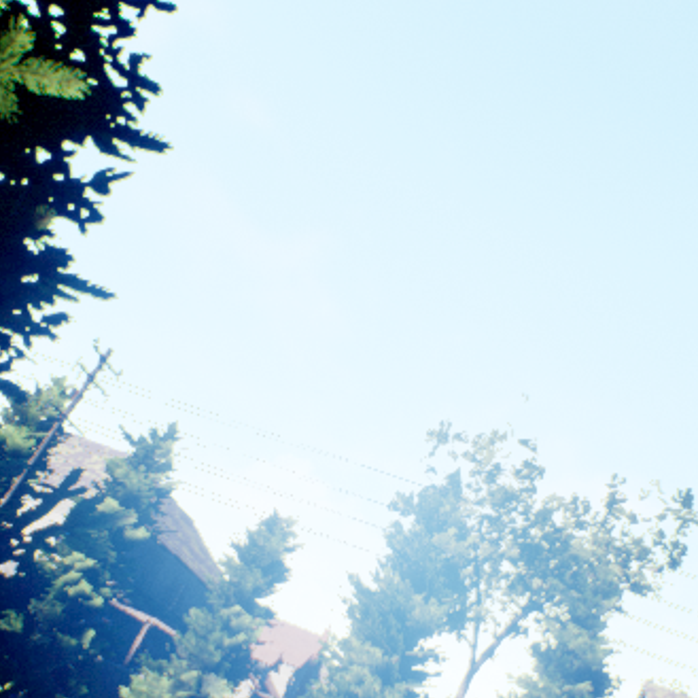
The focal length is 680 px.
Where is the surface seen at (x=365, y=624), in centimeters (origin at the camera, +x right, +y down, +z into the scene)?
(53, 873, 2005)

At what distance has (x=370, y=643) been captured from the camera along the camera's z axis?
20054 mm

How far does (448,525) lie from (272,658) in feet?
130

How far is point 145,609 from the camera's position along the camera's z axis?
3219 cm

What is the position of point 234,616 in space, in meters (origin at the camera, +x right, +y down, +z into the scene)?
(-3.83, 9.02, 21.64)

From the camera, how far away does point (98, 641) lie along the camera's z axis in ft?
71.4

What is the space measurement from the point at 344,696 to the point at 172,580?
1896cm

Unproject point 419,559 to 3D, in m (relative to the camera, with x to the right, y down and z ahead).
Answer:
(2.28, 6.91, 21.02)

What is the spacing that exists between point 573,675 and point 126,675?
18.9 meters

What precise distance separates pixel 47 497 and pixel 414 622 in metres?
19.1

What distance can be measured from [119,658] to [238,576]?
1632cm

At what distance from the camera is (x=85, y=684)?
71.6ft

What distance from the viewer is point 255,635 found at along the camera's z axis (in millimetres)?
20846

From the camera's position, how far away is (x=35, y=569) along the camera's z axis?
2.50 meters

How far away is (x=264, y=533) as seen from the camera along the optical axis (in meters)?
22.2

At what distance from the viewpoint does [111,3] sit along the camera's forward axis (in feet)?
15.6

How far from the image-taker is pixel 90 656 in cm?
2290
